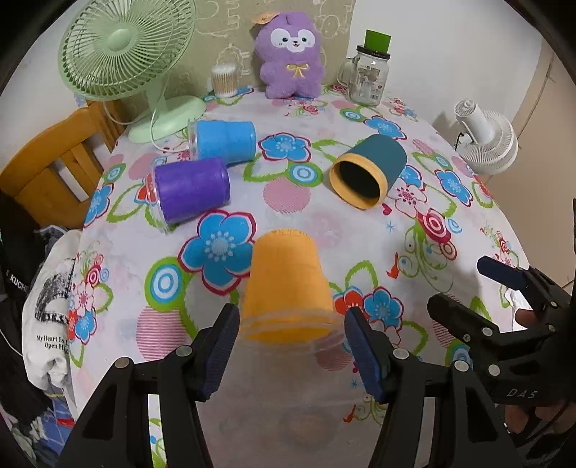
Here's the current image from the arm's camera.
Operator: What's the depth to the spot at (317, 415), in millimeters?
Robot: Roughly 141mm.
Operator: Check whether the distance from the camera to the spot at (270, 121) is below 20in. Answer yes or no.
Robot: Yes.
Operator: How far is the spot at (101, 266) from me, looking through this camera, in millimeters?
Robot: Roughly 190mm.
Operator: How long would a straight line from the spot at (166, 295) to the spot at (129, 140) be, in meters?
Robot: Roughly 0.35m.
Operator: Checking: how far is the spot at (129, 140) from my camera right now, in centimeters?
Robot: Roughly 31cm.
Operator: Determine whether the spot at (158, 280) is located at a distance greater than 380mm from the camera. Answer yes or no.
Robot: No.
